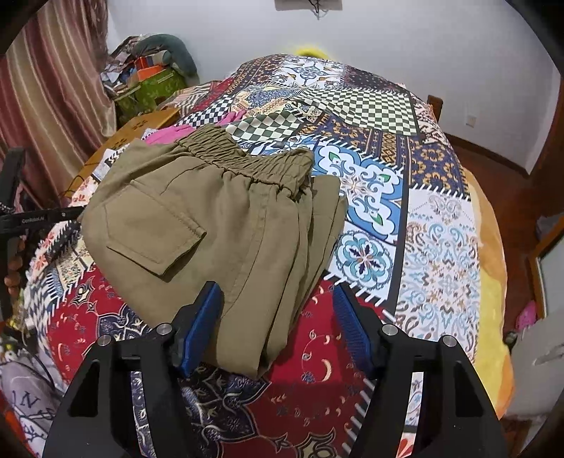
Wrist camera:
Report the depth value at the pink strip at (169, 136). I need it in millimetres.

445 mm from the camera.

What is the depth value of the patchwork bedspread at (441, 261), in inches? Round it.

7 in, roughly.

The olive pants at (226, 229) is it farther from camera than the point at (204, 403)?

Yes.

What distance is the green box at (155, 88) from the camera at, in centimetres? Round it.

It's about 113 cm away.

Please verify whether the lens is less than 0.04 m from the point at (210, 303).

No.

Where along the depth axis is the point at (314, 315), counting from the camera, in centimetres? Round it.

Depth: 14 cm.

